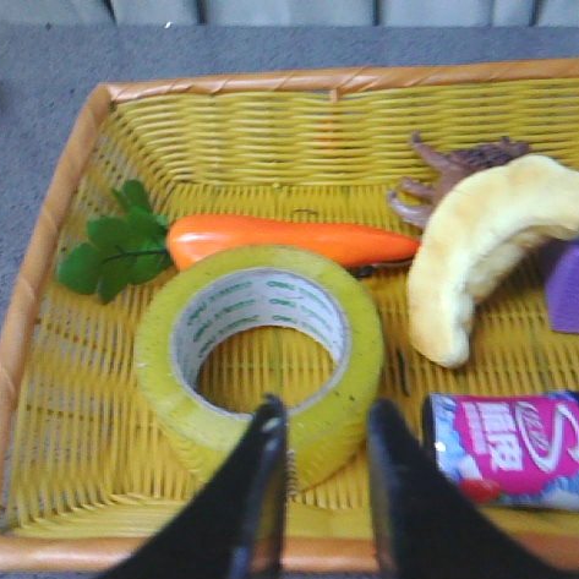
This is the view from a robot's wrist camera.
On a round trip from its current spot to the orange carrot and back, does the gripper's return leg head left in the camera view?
No

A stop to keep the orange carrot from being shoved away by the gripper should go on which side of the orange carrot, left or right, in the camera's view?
Left

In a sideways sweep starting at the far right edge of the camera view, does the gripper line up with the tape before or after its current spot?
After

